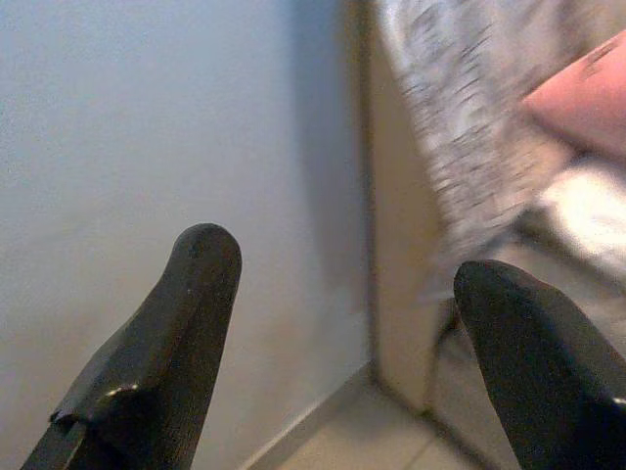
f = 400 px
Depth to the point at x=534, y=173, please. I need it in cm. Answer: around 47.0 centimetres
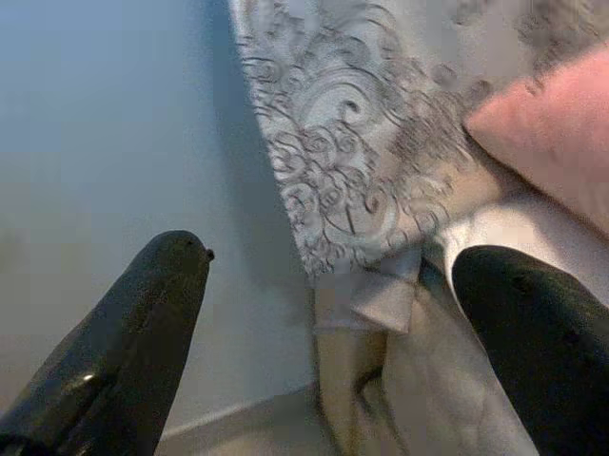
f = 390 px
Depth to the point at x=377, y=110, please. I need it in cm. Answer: around 32.1 centimetres
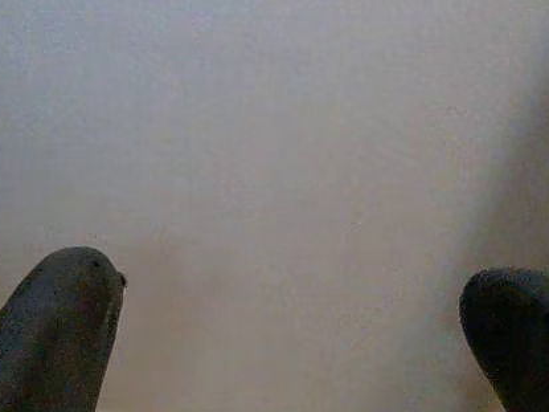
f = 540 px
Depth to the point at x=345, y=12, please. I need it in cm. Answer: around 47.8 centimetres
